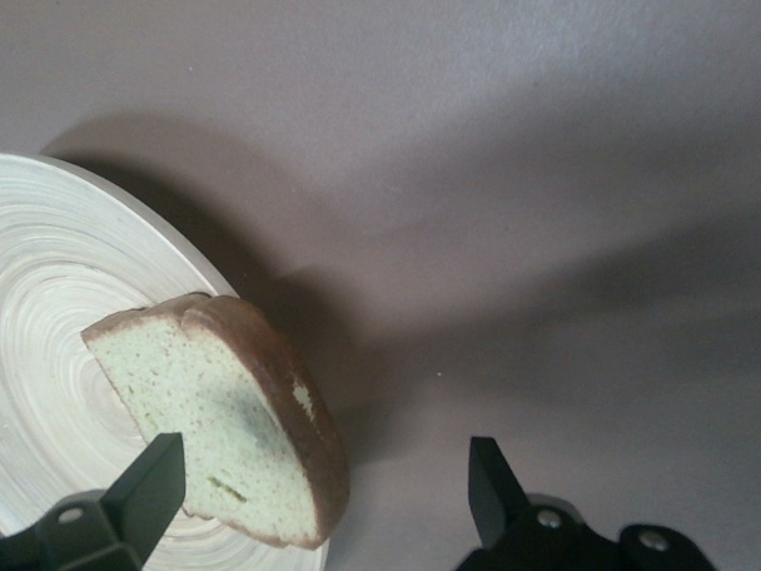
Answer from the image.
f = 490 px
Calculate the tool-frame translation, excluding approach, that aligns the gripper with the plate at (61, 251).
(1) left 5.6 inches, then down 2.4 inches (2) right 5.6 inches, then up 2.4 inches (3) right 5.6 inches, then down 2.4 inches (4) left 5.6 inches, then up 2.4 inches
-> (4) left 5.6 inches, then up 2.4 inches
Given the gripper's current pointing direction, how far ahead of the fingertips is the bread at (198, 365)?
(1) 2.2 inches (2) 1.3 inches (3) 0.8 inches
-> (3) 0.8 inches
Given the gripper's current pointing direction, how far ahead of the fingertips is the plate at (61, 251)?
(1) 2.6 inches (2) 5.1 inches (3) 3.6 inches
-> (3) 3.6 inches
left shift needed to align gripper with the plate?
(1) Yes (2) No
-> (1) Yes
